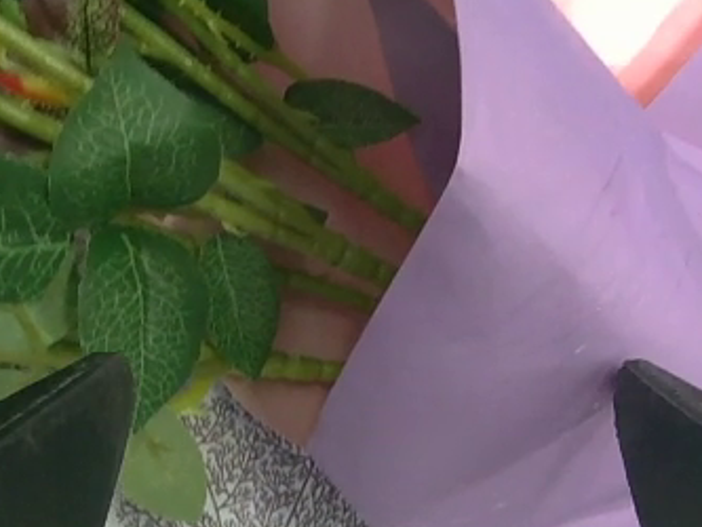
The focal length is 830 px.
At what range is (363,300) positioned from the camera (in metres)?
0.209

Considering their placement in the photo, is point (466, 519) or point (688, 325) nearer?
point (688, 325)

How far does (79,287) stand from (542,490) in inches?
4.03

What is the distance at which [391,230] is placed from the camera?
8.53 inches

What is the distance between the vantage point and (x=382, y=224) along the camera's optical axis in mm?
216

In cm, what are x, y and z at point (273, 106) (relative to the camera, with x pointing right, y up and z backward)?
(-1.8, 3.7, -19.5)

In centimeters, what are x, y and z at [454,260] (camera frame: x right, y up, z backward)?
(1.6, 0.0, -12.9)

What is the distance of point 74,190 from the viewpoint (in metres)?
0.148

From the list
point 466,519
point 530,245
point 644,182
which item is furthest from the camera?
point 466,519

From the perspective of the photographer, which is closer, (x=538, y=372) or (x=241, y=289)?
(x=538, y=372)

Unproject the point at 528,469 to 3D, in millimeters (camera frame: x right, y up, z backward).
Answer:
(36, -42, -166)

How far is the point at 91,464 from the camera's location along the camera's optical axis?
13.1 centimetres

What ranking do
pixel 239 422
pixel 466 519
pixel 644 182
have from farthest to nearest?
pixel 239 422 > pixel 466 519 > pixel 644 182

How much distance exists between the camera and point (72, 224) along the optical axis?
157 millimetres

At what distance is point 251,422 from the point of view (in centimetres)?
20.6

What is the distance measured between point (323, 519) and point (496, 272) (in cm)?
10.9

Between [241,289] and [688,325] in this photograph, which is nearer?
[688,325]

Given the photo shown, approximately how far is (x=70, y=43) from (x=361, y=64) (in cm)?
6.4

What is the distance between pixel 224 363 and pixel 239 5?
7.9cm

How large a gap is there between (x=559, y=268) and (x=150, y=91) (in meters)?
0.077

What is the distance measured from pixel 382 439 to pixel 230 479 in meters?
0.056

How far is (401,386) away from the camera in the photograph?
15.0 cm

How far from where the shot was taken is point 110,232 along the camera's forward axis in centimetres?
16.6
